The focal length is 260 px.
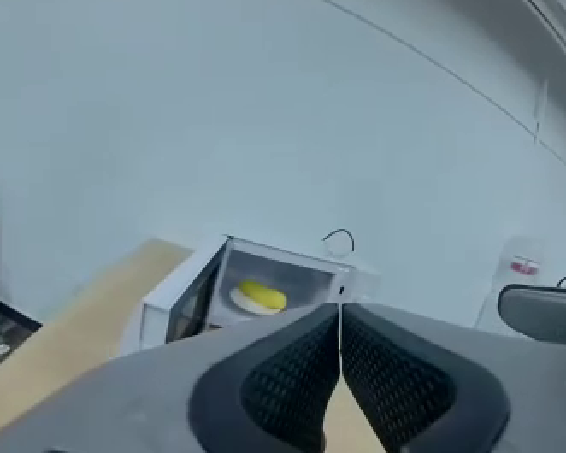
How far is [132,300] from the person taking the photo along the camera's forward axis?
2.014 feet

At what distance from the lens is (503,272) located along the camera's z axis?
140.3 cm

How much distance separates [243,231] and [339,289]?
1.830 ft

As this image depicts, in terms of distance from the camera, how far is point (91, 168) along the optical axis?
37.15 inches

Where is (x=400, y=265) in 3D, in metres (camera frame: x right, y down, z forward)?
(0.606, 0.222, 1.269)

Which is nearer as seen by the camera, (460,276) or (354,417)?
(354,417)

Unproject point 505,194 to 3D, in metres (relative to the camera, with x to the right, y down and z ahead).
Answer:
(1.471, -0.163, 1.331)

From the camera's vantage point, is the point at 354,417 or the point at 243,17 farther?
the point at 243,17

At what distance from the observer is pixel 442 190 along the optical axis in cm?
122.6

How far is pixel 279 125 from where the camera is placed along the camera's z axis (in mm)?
1027

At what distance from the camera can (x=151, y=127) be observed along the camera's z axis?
94.9cm

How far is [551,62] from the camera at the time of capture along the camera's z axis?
1205 mm

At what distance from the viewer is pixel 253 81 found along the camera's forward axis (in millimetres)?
969

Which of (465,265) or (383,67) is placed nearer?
(383,67)

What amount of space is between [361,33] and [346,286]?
1.15m

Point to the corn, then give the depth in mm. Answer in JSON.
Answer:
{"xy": [260, 294], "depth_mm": 657}

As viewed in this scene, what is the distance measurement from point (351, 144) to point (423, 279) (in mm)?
860

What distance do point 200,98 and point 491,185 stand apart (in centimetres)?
171.2
